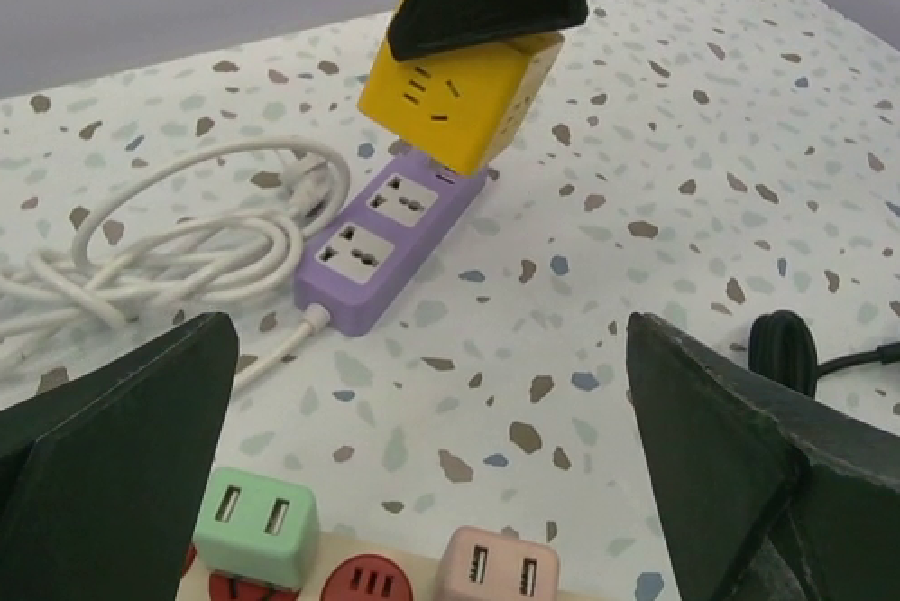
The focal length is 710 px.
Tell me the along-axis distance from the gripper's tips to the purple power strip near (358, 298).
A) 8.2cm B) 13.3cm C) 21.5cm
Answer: B
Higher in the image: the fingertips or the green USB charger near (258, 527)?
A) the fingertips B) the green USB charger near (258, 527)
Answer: A
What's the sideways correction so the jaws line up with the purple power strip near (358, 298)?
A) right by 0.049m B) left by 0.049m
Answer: B
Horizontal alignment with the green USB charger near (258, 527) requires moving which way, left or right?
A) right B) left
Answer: B
